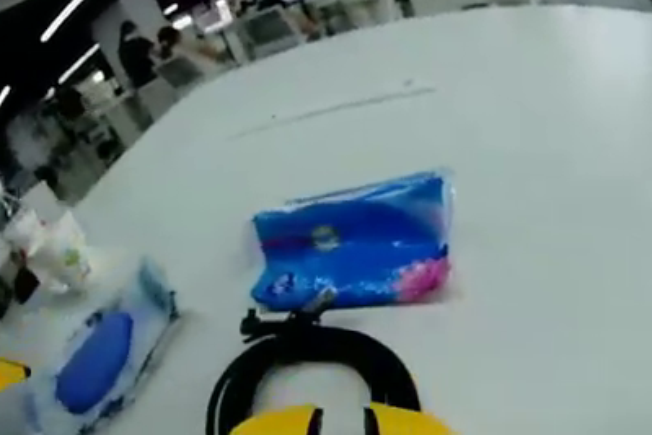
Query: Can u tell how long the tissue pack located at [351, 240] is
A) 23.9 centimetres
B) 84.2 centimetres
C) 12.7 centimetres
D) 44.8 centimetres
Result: C)
